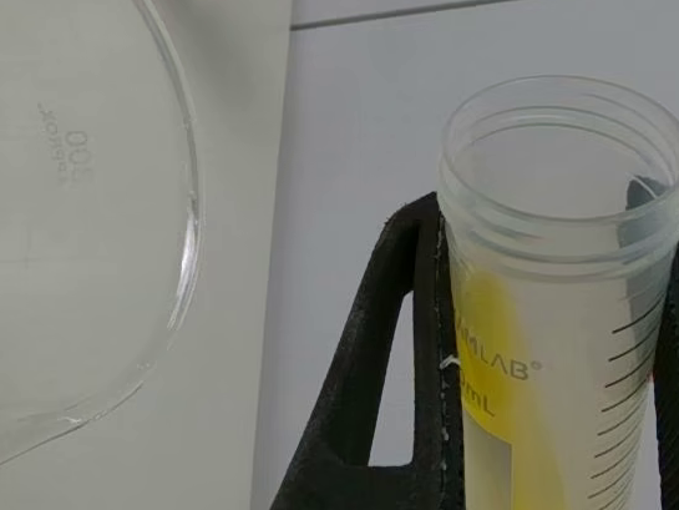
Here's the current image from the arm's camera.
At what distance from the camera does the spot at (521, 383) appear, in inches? 4.4 in or so.
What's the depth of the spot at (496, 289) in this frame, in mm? Approximately 106 mm.
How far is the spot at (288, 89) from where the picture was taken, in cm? The camera is 46.3 cm from the spot at (288, 89).
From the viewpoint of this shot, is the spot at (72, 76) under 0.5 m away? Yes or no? Yes.
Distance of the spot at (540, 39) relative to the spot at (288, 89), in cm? Just about 14.2 cm.
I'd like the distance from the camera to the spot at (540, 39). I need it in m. Close to 0.413 m.
